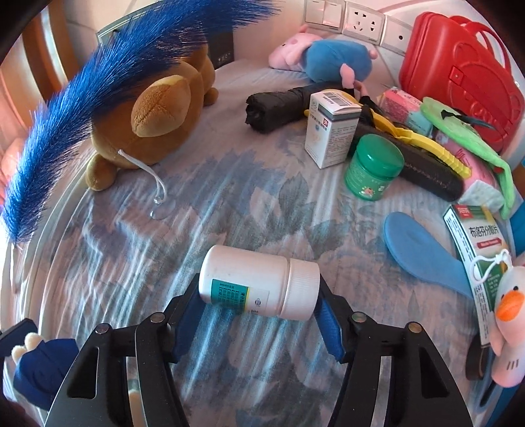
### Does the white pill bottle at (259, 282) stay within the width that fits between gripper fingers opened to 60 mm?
Yep.

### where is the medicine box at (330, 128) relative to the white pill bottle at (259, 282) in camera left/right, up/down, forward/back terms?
Right 53 mm, up 96 mm, forward 40 mm.

